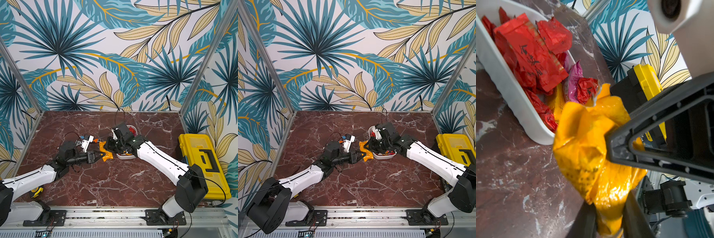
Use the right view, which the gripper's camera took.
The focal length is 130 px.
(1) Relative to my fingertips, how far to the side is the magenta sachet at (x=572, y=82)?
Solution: 2.9 in to the left, approximately.
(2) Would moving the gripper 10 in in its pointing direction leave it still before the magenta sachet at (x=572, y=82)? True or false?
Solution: False.
